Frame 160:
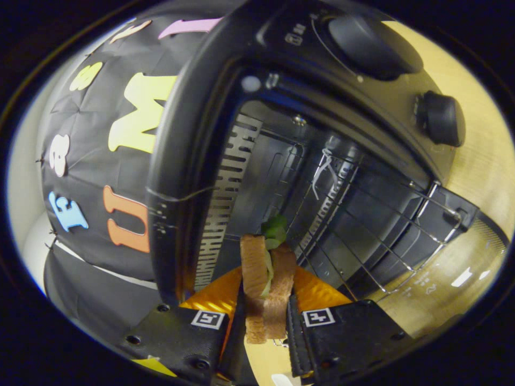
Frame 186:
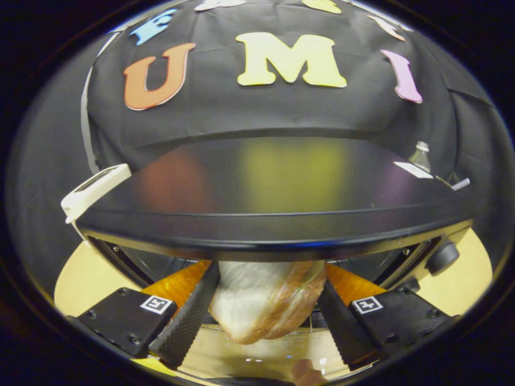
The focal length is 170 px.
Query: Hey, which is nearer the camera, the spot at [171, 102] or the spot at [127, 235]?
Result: The spot at [127, 235].
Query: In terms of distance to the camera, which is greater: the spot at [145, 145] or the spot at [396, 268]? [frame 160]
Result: The spot at [145, 145].
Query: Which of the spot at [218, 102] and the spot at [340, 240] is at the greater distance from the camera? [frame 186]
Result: The spot at [218, 102].
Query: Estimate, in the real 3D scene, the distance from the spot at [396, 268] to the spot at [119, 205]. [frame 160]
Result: 766 mm.
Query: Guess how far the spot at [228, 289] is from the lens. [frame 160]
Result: 92 mm.
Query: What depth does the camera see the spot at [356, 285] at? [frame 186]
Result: 85 mm.
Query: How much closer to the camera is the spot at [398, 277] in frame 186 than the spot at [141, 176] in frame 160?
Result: 391 mm.
